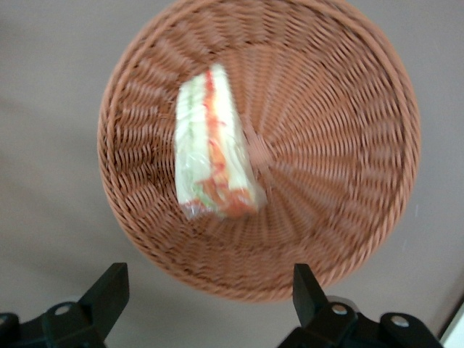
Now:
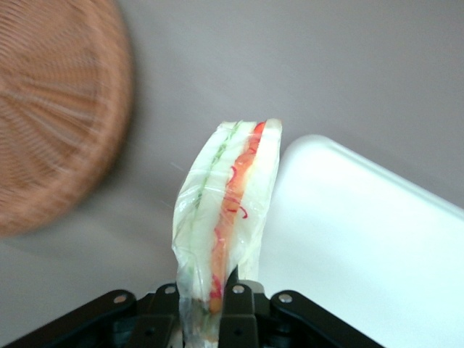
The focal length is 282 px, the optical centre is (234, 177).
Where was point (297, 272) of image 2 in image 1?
out of view
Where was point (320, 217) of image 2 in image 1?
out of view
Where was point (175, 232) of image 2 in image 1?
moved
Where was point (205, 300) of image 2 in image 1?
moved
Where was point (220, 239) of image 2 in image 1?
moved
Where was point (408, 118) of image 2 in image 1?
out of view
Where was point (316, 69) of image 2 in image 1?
out of view
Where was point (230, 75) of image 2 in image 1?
out of view
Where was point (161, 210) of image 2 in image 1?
[396, 250]
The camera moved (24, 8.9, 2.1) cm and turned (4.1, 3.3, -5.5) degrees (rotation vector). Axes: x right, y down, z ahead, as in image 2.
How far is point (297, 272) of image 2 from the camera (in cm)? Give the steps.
In image 1: out of view, so can't triangulate
Estimated depth ≈ 31.2 cm
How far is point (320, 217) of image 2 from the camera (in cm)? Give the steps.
In image 1: out of view, so can't triangulate
Estimated depth ≈ 30.4 cm
